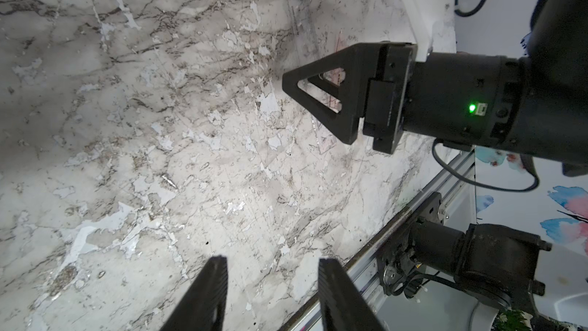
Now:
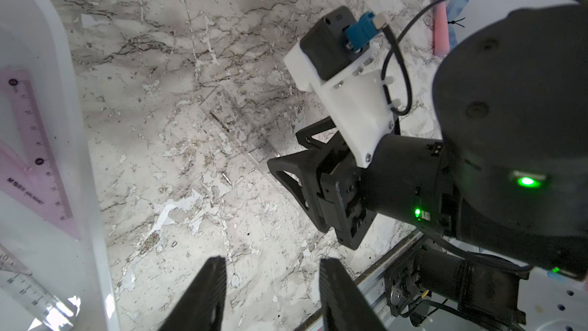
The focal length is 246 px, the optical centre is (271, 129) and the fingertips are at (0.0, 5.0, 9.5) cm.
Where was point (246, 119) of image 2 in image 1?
[189, 101]
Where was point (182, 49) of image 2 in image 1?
[74, 8]
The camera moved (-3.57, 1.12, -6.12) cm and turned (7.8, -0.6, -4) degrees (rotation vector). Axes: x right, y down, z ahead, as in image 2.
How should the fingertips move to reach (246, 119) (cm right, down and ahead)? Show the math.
Match in image 1: (189, 101)
Lens distortion: small
With the camera's turn undone = (189, 101) rotated by (-7.8, 0.6, 4) degrees = (193, 129)
Parallax in x = 193 - 246 = -53 px
Pixels from centre = 193 - 271 = -78 px
Depth = (focal length * move right - pixels from centre * move ahead) / parallax = (246 * (-3.57) - (-78) * (-6.12)) / (-53) = (-878.22 - 477.36) / (-53) = -1355.58 / (-53) = 25.6 cm
Right of the camera = (x - centre x) * depth / focal length = (246 - 271) * 25.6 / 246 = -2.6 cm
Down from the camera = (y - centre y) * depth / focal length = (119 - 129) * 25.6 / 246 = -1.0 cm
From the fingertips = (right, down, depth) - fingertips = (-2.6, -1.0, 25.6) - (0.0, 5.0, 9.5) = (-2.6, -6.0, 16.1) cm
Between the fingers? no
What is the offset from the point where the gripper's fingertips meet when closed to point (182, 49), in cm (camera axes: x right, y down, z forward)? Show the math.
Match in image 1: (74, 8)
Lens distortion: small
With the camera's turn undone = (74, 8) rotated by (-7.8, 0.6, 4) degrees = (96, 36)
Parallax in x = 96 - 182 = -86 px
Pixels from centre = 96 - 271 = -175 px
Depth = (focal length * move right - pixels from centre * move ahead) / parallax = (246 * (-3.57) - (-175) * (-6.12)) / (-86) = (-878.22 - 1071) / (-86) = -1949.22 / (-86) = 22.7 cm
Right of the camera ~ -8.2 cm
Down from the camera ~ -7.0 cm
From the fingertips = (right, down, depth) - fingertips = (-8.2, -7.0, 22.7) - (0.0, 5.0, 9.5) = (-8.2, -12.0, 13.2) cm
Between the fingers? no
